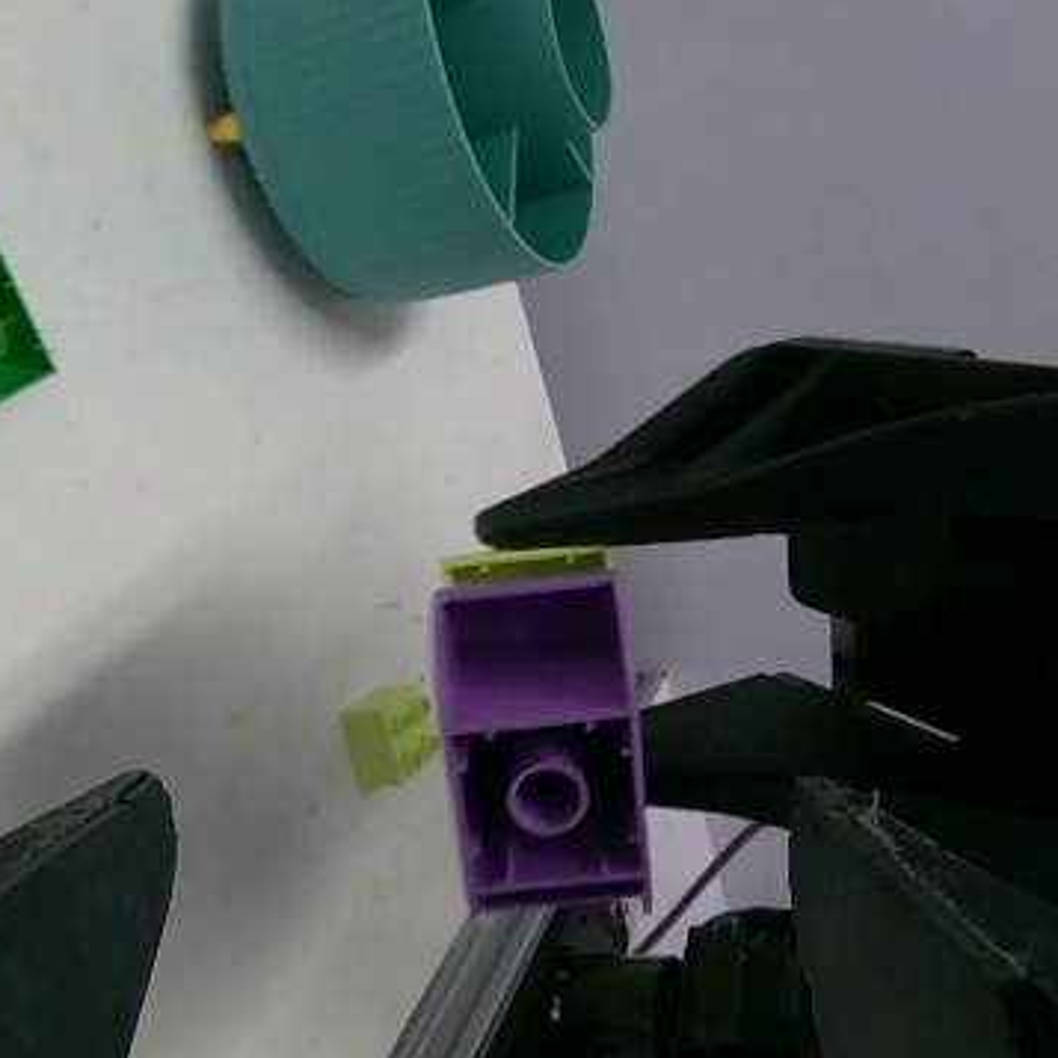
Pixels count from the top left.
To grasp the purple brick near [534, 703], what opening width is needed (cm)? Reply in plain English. The width across the purple brick near [534, 703] works out to 3.1 centimeters.
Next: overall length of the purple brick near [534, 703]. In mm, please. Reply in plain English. The real-world length of the purple brick near [534, 703] comes to approximately 55 millimeters.
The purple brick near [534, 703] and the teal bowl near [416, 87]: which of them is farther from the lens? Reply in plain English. Looking at the purple brick near [534, 703] and the teal bowl near [416, 87], the one further back is the teal bowl.
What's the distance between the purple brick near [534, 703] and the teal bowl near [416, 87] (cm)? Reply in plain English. The real-world distance between the purple brick near [534, 703] and the teal bowl near [416, 87] is approximately 25.8 centimeters.
